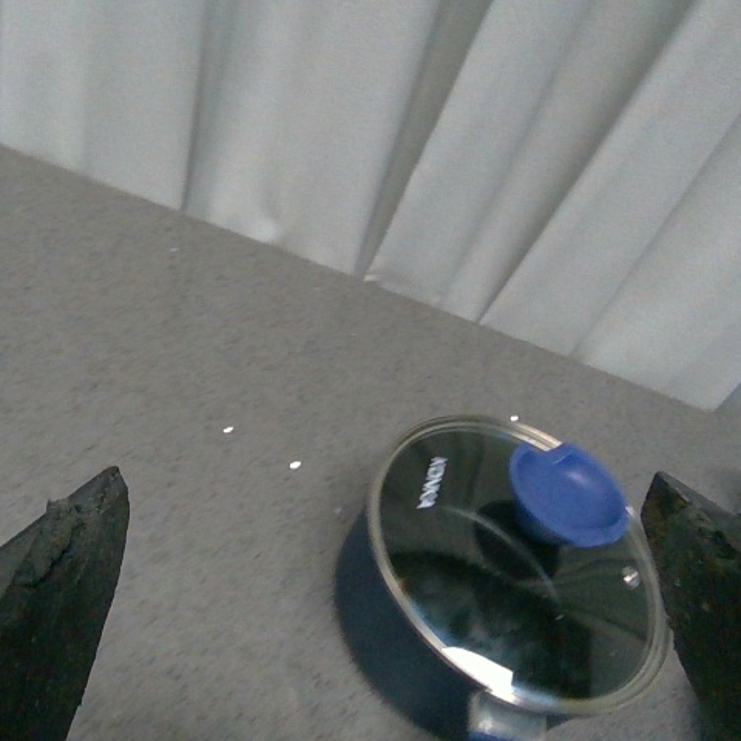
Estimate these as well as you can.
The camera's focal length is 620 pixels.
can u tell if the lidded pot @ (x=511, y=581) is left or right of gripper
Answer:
Right
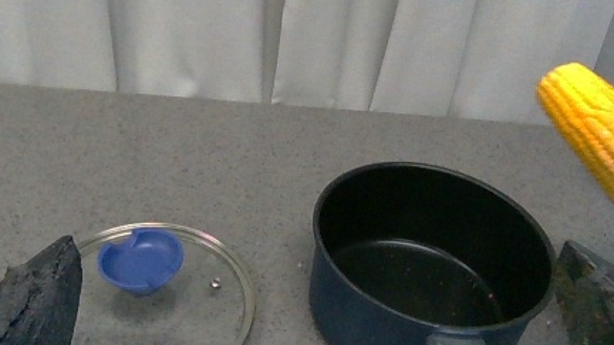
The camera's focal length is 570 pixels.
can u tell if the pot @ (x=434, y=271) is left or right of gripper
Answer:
Right
